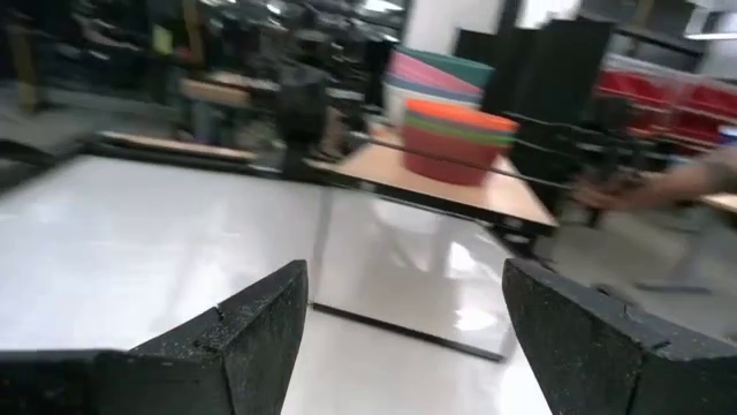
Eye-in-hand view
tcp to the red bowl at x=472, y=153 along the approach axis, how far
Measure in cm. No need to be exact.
It's 26 centimetres.
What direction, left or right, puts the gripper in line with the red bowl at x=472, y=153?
Right, no doubt.
